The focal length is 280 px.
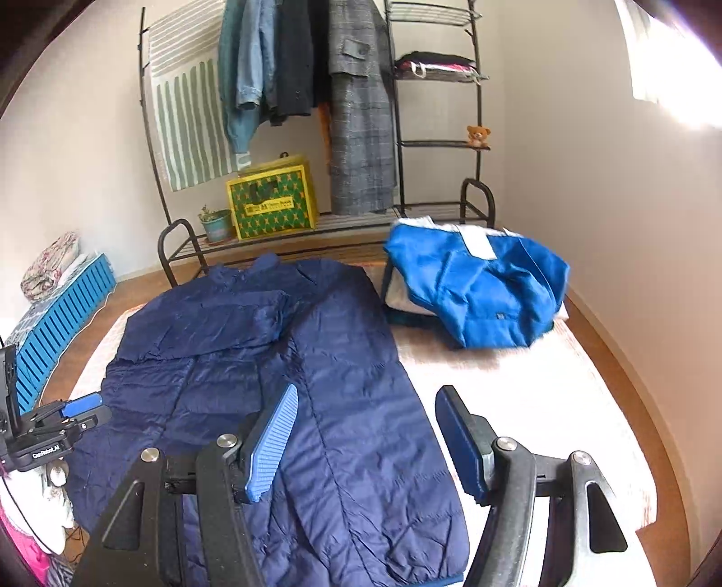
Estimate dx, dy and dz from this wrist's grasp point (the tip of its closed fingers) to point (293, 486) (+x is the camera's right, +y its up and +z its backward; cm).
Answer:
(-7.2, -14.5, -11.0)

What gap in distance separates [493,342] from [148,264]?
2107mm

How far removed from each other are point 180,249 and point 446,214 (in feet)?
4.256

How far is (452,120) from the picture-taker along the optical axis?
115.6 centimetres

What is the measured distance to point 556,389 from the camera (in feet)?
1.081

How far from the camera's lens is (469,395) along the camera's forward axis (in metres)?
0.346

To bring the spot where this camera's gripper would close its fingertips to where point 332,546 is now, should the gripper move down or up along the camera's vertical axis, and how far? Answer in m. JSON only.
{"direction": "down", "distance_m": 0.184}

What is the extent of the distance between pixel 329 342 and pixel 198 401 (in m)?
0.217

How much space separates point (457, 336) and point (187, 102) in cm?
126.0

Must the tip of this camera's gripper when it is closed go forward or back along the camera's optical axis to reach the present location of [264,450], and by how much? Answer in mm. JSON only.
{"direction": "back", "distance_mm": 54}

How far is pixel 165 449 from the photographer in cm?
26.4

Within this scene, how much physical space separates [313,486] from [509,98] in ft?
5.898

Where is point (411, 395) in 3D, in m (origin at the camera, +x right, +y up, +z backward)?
(0.065, -0.109, -0.345)

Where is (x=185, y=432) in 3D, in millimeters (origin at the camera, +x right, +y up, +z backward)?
(-239, -165, -294)

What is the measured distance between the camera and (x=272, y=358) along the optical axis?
387 millimetres

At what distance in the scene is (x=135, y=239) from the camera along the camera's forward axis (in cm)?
139.4

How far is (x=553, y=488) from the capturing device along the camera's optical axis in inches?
2.21

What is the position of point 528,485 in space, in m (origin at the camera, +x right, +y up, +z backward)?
(0.043, -0.045, -0.052)

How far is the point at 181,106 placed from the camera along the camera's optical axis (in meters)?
0.714

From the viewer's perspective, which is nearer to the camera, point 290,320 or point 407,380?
point 407,380

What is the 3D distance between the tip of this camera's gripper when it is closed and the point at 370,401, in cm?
21.8

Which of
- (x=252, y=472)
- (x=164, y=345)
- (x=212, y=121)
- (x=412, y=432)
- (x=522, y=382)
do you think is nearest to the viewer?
(x=252, y=472)

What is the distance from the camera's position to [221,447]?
69 mm

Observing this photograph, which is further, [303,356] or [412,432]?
[303,356]

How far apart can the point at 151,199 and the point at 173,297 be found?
1.230 m

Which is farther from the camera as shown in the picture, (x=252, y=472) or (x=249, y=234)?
(x=249, y=234)

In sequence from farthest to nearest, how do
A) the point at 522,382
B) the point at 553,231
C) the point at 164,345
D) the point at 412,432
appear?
the point at 553,231
the point at 164,345
the point at 522,382
the point at 412,432
